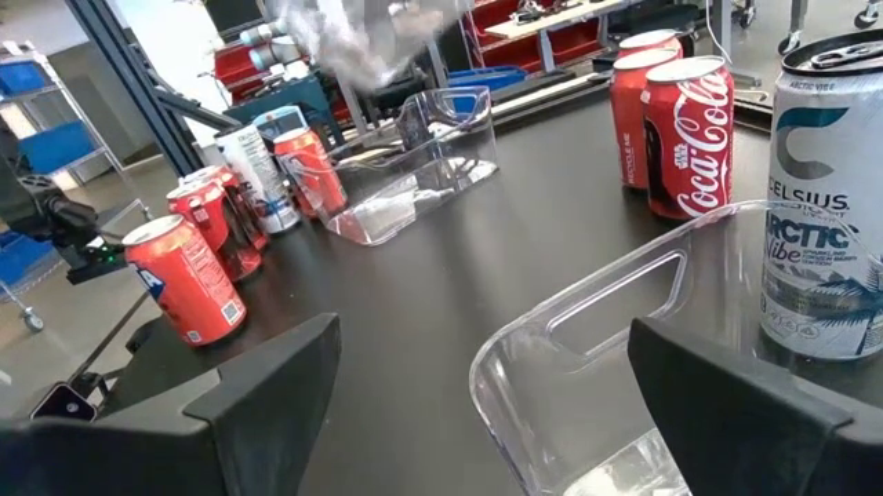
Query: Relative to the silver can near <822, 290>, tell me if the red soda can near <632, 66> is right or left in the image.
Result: left
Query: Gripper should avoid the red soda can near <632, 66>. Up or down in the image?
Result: down
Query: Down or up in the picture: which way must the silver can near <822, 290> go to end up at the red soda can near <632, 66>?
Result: up
